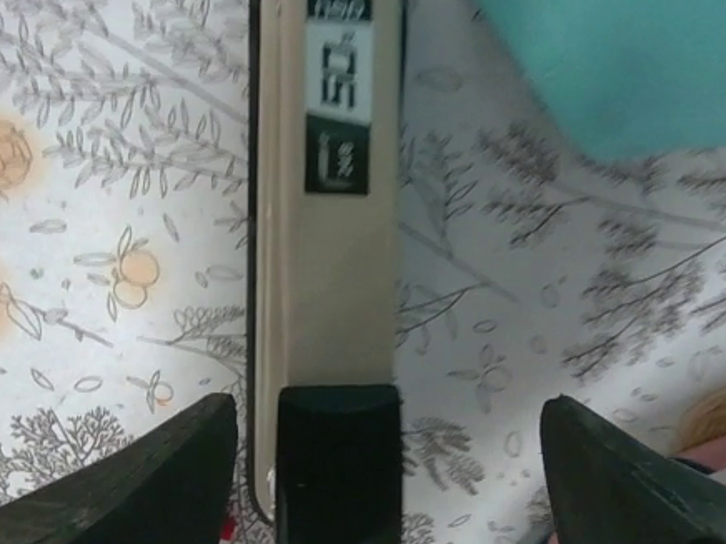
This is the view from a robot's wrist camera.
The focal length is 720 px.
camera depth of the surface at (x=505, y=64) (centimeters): 18.7
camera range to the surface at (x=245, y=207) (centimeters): 19.1
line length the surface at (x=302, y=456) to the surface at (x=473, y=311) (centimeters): 8.1
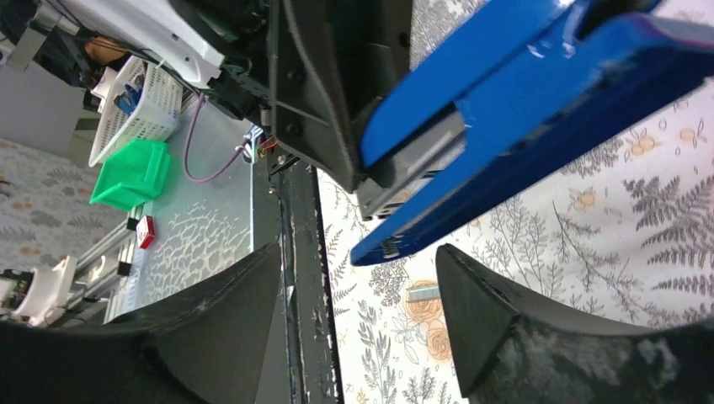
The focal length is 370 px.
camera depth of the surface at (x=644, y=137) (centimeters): 28.2
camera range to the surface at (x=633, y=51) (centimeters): 6.4
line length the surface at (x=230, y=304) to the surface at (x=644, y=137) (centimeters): 32.8
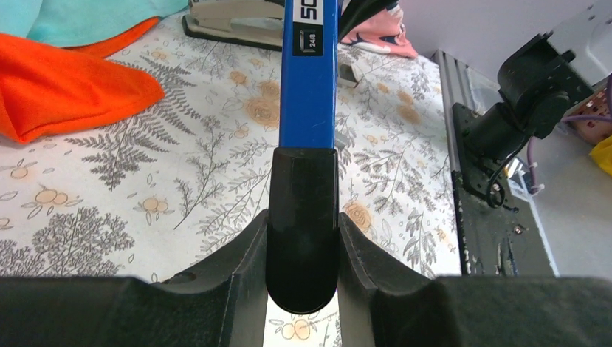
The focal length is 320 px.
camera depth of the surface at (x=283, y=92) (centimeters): 12.9
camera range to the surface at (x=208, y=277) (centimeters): 7.3
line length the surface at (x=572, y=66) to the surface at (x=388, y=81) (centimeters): 22.4
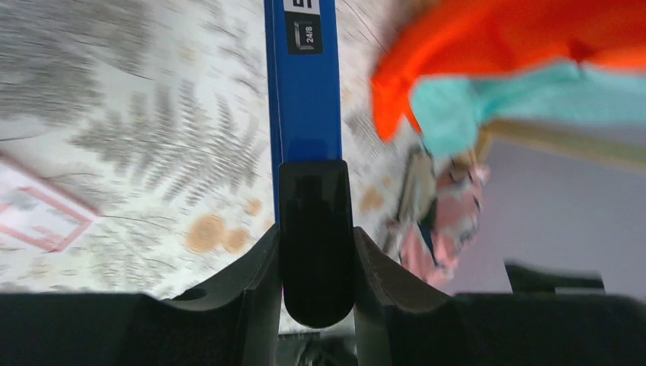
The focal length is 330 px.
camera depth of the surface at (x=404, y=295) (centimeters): 7.0
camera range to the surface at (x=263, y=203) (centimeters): 35.5
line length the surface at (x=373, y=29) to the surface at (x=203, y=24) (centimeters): 22.4
